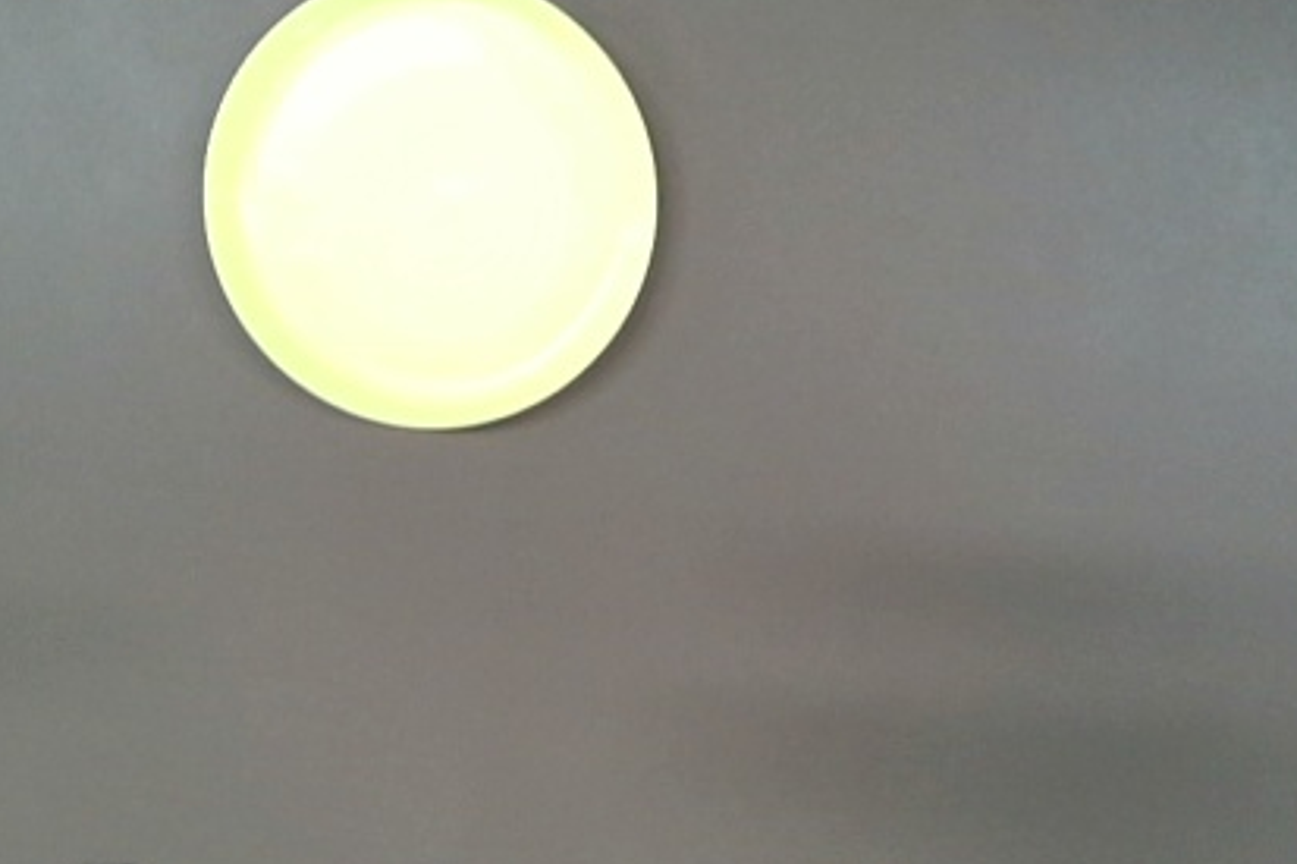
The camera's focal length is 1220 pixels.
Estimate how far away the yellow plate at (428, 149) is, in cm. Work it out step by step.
Real size ≈ 18.6 cm
Edge pixels: (205, 196), (654, 196)
Apparent size = 654 − 205 = 449 px
Depth = focal length × real size / apparent size = 1220 × 18.6 / 449 = 50.5 cm
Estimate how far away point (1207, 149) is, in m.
0.51
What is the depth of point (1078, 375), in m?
0.52
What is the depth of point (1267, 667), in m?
0.54
